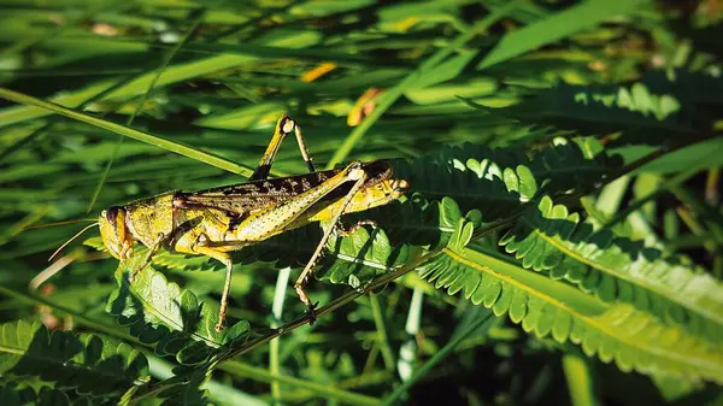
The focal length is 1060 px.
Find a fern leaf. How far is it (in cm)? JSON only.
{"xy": [169, 316], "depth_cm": 18.5}
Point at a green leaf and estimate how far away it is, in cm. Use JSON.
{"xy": [576, 317], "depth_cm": 18.0}
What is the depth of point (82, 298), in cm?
26.9
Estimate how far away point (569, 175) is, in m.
0.212
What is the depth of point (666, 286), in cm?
18.7
